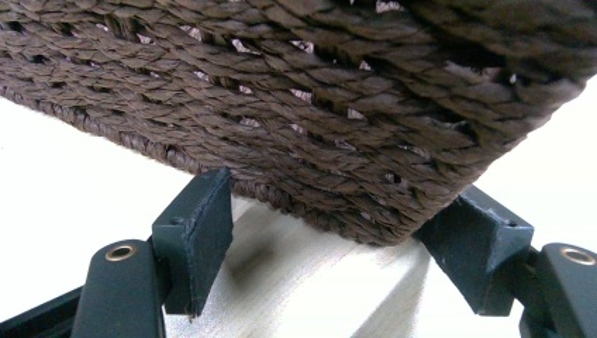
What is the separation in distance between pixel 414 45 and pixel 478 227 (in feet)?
0.138

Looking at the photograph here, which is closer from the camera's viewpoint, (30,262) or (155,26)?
(155,26)

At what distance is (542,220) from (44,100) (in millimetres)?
202

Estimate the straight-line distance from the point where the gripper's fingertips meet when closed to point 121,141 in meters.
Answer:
0.083

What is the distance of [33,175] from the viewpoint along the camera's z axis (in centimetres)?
12.5

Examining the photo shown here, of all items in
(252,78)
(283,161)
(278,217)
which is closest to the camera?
(252,78)

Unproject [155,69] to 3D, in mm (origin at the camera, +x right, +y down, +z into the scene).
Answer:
(-41, -29, 88)

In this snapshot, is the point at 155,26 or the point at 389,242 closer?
the point at 155,26

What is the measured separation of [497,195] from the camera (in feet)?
0.385

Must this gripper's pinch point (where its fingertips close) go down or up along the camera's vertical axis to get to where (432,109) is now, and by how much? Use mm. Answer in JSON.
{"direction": "up", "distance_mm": 20}

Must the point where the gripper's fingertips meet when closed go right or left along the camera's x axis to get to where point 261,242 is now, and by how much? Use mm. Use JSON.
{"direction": "left", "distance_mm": 23}

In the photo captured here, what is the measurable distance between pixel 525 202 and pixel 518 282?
0.219 feet

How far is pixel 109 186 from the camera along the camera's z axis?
0.399 feet

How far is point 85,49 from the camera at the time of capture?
0.094 m

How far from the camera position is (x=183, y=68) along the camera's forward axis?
84 mm

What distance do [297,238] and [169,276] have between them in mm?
53

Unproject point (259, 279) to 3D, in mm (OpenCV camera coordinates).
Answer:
(-13, 37, 104)

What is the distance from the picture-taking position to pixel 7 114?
14.1 cm

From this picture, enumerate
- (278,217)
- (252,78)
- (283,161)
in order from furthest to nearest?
(278,217) → (283,161) → (252,78)

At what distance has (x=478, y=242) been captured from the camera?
0.068 meters

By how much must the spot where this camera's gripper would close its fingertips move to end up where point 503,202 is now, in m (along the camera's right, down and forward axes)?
(0.068, 0.005, 0.001)

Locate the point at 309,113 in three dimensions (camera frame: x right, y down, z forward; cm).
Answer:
(0.3, -1.4, 7.5)

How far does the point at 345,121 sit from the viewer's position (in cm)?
7.2

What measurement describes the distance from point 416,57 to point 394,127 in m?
0.016

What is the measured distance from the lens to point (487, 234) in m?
0.065

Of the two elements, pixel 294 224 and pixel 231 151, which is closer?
pixel 231 151

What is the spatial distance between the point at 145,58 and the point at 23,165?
8.8cm
